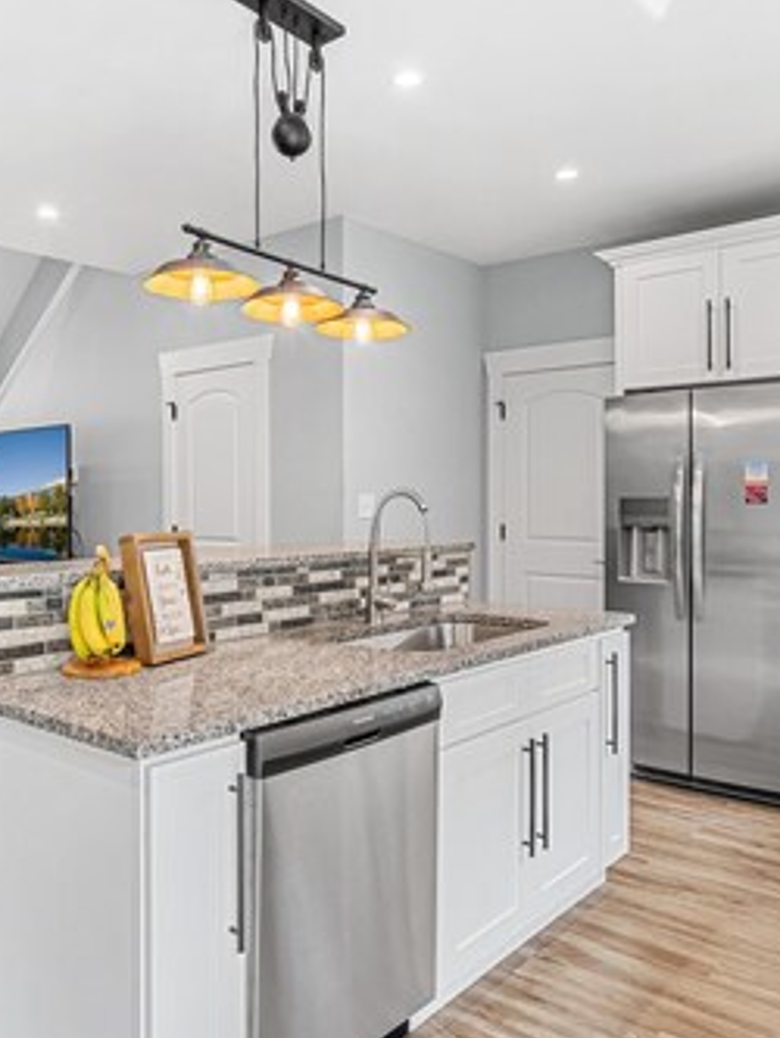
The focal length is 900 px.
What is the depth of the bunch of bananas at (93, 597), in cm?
204.9
